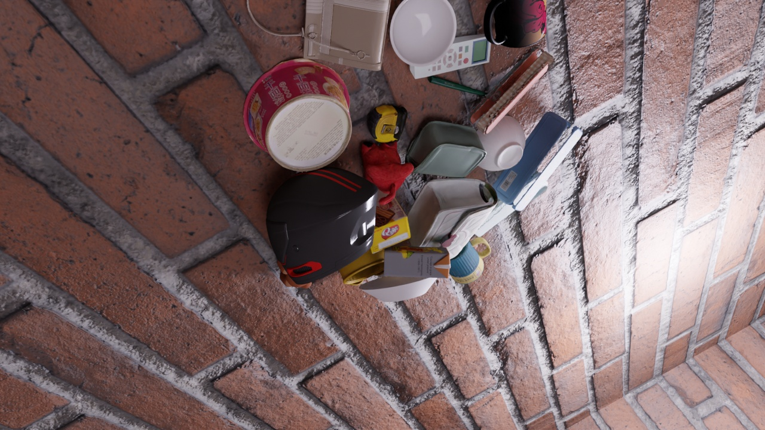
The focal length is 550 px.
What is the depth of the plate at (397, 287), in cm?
112.0
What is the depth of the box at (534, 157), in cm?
113.8
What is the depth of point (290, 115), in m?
0.83
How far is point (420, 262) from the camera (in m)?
1.03
